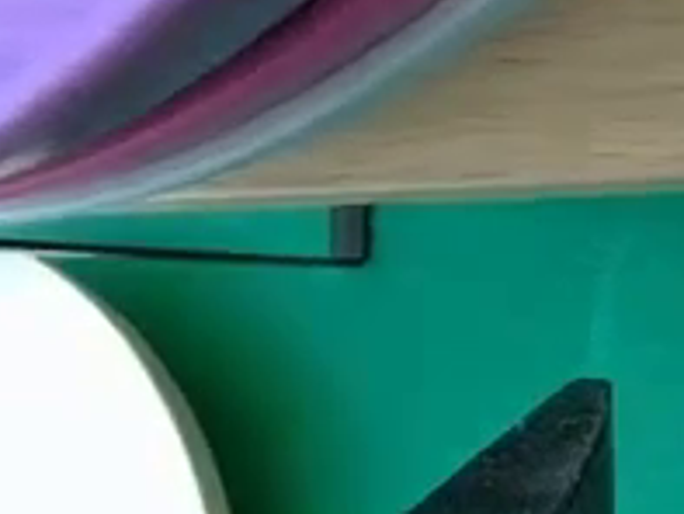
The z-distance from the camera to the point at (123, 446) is 0.336 meters.
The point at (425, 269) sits 0.292 meters from the camera.
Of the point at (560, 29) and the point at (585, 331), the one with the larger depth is the point at (585, 331).
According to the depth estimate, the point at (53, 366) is 0.348 meters from the camera.
